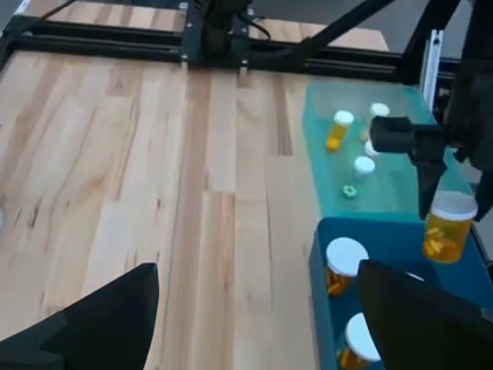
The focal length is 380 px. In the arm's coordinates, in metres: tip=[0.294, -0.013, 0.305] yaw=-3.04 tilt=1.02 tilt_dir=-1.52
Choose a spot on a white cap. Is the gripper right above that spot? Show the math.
White cap: at (347, 253)
Where the gripper would land: below the image
Offset right in the image ~ 0.149 m
Offset up in the image ~ 0.170 m
Image right, in the arm's axes = (cos(yaw), sin(yaw)) = (cos(-3.04), sin(-3.04)) = (-0.995, -0.101)
Image up, in the arm's axes = (-sin(yaw), cos(yaw)) = (0.101, -0.995)
Move = offset right * image right + offset up * image up = 0.149 * (-0.995, -0.101) + 0.170 * (0.101, -0.995) = (-0.131, -0.184) m
New position = tip + move = (0.294, -0.013) + (-0.131, -0.184) = (0.163, -0.197) m
Distance to move = sqrt((-0.131)**2 + (-0.184)**2) = 0.226 m
Lined up (within 0.02 m)? 0.226 >= 0.02, so no
